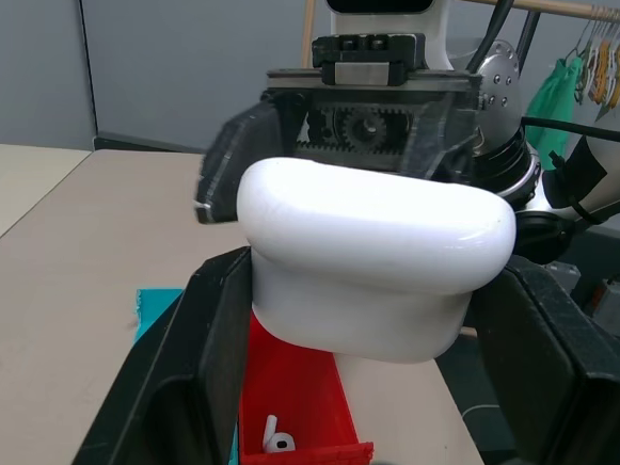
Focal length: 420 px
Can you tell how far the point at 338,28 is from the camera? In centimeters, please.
~15.7 cm.
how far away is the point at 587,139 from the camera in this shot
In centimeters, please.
~29.2 cm.
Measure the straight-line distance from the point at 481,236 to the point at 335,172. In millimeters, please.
~29 mm.
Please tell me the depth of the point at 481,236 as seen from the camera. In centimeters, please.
~7.3 cm.
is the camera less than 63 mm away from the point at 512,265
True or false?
False.
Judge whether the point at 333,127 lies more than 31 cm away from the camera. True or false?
False.
